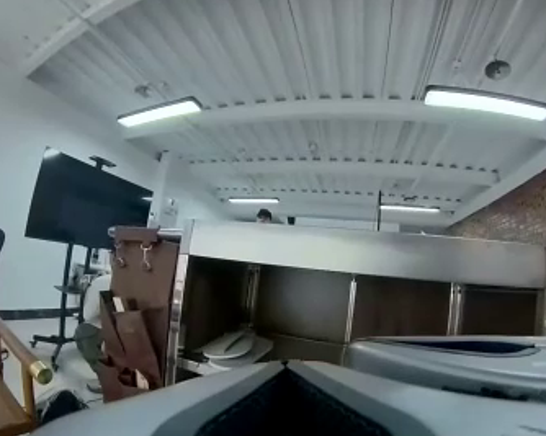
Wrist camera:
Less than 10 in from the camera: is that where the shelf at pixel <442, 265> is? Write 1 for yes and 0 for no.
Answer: 0
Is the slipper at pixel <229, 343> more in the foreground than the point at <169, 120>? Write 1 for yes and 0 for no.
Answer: 1
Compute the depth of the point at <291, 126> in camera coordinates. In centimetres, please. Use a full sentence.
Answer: The camera sees the point at <291, 126> at a depth of 323.0 cm.
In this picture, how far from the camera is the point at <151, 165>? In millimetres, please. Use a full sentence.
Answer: The point at <151, 165> has a depth from the camera of 4063 mm.
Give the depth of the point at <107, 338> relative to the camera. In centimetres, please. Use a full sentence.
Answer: The distance from the camera to the point at <107, 338> is 54.2 cm.
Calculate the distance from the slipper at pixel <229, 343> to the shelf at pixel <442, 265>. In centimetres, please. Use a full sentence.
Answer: The 3D distance between the slipper at pixel <229, 343> and the shelf at pixel <442, 265> comes to 47.9 cm.
